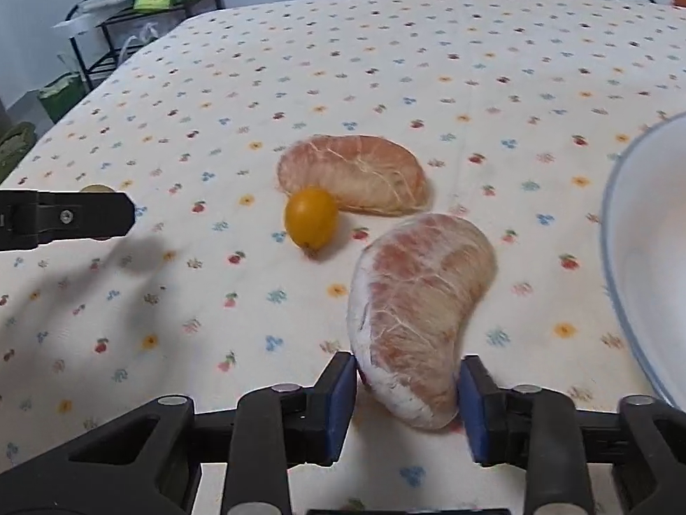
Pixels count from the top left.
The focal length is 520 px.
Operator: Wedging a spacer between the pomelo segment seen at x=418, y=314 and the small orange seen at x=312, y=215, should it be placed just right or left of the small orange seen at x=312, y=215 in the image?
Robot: Right.
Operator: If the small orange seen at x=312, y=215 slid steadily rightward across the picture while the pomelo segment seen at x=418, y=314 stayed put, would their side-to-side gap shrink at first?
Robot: Yes.
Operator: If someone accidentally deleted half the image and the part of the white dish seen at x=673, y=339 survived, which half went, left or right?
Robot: Left.
